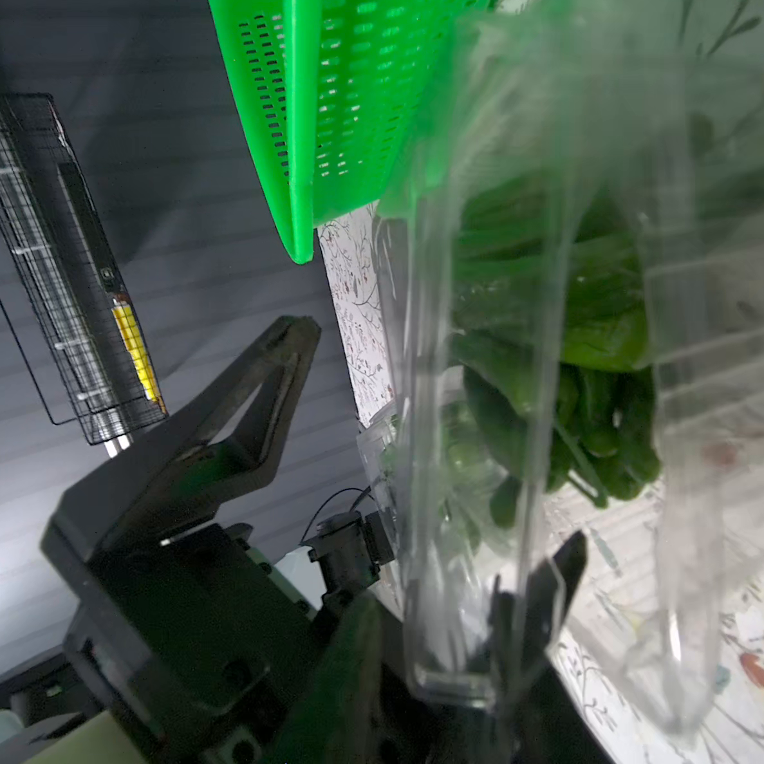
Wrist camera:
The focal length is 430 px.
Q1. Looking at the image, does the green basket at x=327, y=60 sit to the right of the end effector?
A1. no

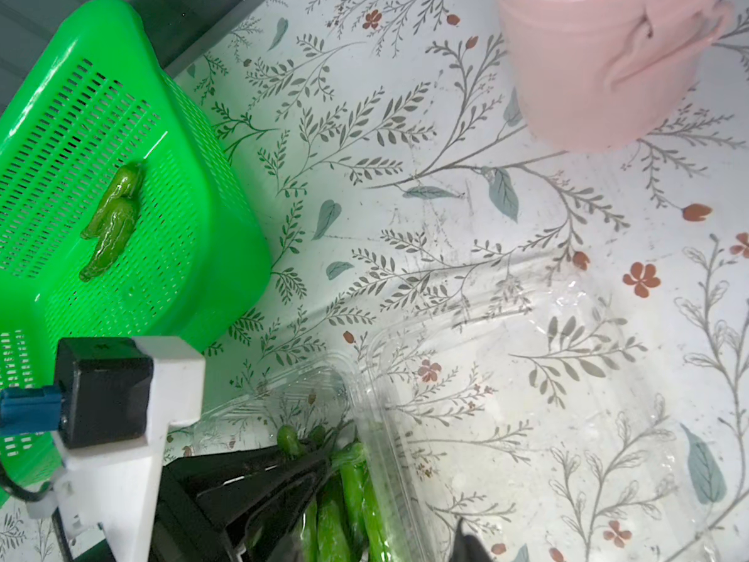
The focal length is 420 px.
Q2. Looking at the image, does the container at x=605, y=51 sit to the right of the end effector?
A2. yes

